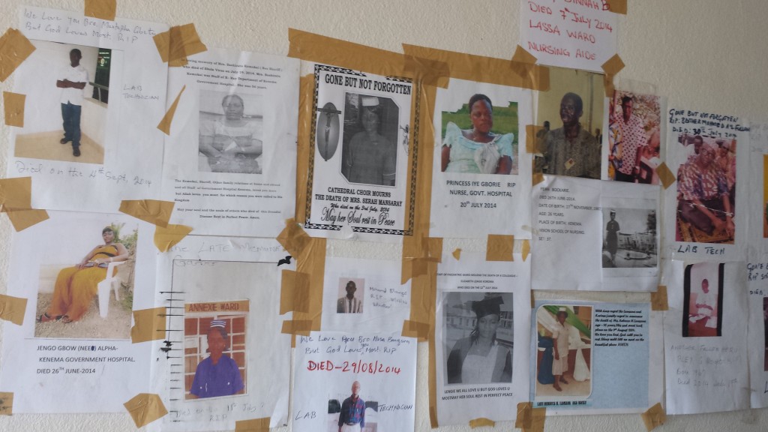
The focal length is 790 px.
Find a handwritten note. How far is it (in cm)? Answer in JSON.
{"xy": [356, 373], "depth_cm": 133.8}
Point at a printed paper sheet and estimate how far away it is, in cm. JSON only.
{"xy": [89, 111], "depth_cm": 124.4}
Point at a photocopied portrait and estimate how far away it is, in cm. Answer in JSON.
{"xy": [478, 337], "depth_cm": 140.5}
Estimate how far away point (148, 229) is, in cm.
125.8
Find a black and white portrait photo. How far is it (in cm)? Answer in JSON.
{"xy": [370, 140], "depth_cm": 136.0}
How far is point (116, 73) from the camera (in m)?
1.256
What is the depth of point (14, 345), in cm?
120.5
